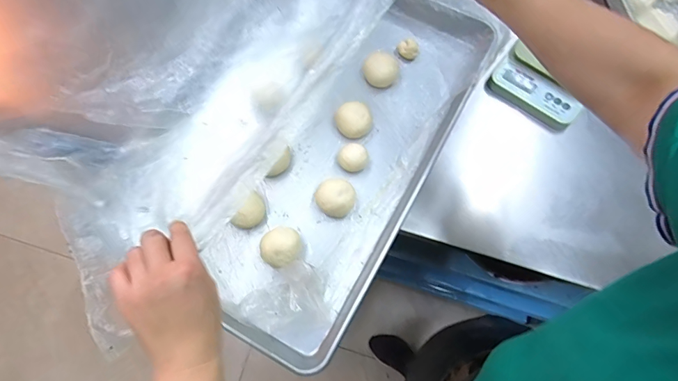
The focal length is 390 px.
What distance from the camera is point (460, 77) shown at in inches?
25.14

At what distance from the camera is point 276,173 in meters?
0.608

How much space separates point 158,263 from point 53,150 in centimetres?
18.0

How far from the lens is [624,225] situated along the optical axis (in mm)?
574

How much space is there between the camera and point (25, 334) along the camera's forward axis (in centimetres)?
137.5

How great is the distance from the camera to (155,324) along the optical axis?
0.324 metres

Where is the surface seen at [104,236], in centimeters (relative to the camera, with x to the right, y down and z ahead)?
(-23.7, 4.6, 39.5)

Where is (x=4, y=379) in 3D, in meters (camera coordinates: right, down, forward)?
(-1.147, 0.651, 1.339)

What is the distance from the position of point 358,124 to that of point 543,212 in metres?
0.314

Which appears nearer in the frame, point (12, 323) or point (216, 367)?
point (216, 367)

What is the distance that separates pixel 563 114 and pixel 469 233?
24.3cm

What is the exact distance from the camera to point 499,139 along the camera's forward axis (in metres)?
0.644

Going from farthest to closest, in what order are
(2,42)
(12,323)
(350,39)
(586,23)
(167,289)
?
(2,42), (12,323), (350,39), (586,23), (167,289)

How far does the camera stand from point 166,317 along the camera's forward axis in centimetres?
32.4

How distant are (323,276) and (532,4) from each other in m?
0.417

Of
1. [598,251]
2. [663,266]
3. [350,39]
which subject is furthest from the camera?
[598,251]

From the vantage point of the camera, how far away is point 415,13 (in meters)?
0.697

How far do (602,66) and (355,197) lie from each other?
33.2 centimetres

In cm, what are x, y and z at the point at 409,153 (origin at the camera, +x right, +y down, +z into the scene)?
(11.1, -5.7, 61.3)

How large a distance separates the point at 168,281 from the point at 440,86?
520 millimetres

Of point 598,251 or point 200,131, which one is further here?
point 598,251

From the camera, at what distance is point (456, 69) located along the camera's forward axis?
0.654m
